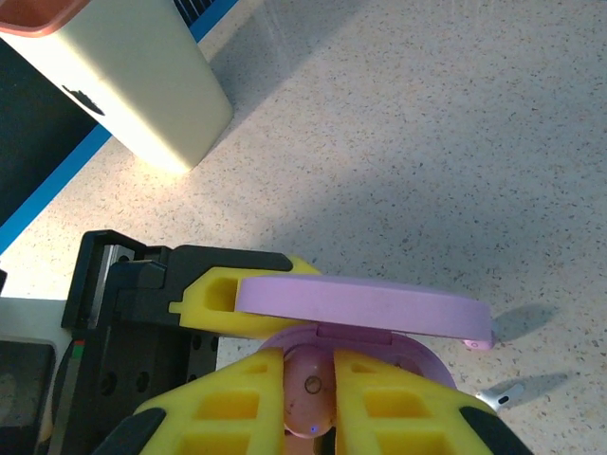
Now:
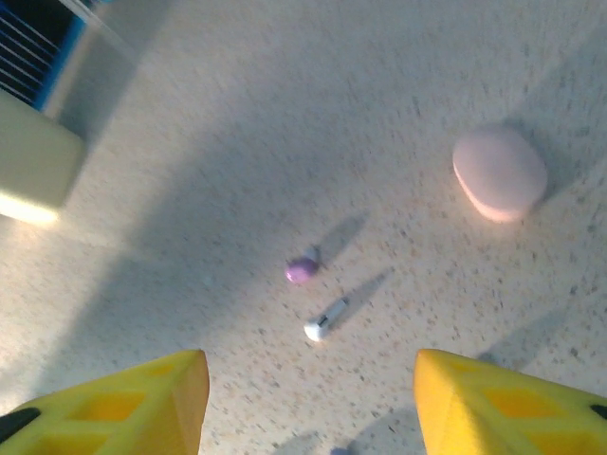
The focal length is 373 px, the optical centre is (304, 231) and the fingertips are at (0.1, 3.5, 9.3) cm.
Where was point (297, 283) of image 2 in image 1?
[468, 347]
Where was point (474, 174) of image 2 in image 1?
out of view
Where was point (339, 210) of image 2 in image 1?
[525, 294]
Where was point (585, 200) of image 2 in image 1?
out of view
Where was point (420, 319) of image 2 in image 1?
[602, 434]
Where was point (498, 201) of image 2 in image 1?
out of view
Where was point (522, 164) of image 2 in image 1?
out of view
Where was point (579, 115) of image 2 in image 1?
out of view
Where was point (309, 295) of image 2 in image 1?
[479, 364]
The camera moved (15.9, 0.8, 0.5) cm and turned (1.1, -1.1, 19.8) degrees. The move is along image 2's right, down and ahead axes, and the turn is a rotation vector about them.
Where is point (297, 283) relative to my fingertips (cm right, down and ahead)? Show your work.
Same point in image 1: (468, 347)
Lens distortion: small
Without the rotation = (468, 347) rotated by (-1.1, 1.1, -19.8) degrees = (509, 291)
Shift in x = 509 - 297 = 212 px
Pixels from centre = 509 - 304 = 205 px
Depth = (focal length * move right - pixels from centre * move ahead) / shift = (373 * 15.9 - 205 * 0.5) / 212 = (5930.7 - 102.5) / 212 = 5828.2 / 212 = 27.5 cm
Right of the camera = (x - centre x) * depth / focal length = (297 - 304) * 27.5 / 373 = -0.5 cm
Down from the camera = (y - centre y) * depth / focal length = (283 - 231) * 27.5 / 373 = 3.8 cm
From the fingertips = (right, down, depth) - fingertips = (-0.5, 3.8, 27.5) - (0.1, 3.5, 9.3) = (-0.6, 0.3, 18.2) cm
Between the fingers? no
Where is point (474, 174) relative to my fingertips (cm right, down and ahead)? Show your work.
Same point in image 1: out of view, so can't triangulate
Depth ≈ 21.5 cm
Right of the camera = (x - centre x) * depth / focal length = (474 - 304) * 21.5 / 373 = 9.8 cm
Down from the camera = (y - centre y) * depth / focal length = (174 - 231) * 21.5 / 373 = -3.3 cm
From the fingertips = (right, down, depth) - fingertips = (9.8, -3.3, 21.5) - (0.1, 3.5, 9.3) = (9.7, -6.8, 12.2) cm
Between the fingers? no
